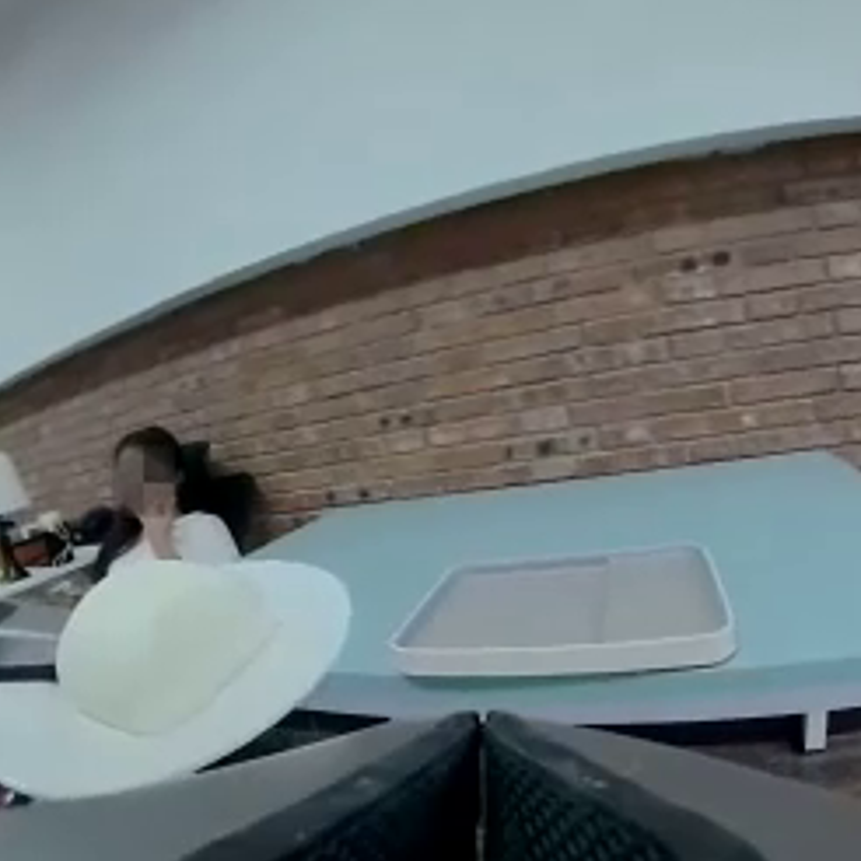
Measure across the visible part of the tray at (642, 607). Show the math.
Actual span ~ 33.0 cm
Opposite edges: (402, 632), (726, 603)
Apparent span = sqrt((726 - 402)**2 + (632 - 603)**2) = 325 px
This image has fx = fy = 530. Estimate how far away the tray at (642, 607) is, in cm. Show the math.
Distance from the camera = focal length * actual span / apparent span = 530 * 33.0 / 325 = 53.8 cm
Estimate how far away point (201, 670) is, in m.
0.167
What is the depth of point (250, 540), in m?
1.570
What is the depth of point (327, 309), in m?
1.375
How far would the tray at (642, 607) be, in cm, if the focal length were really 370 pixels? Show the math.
Distance from the camera = focal length * actual span / apparent span = 370 * 33.0 / 325 = 37.6 cm
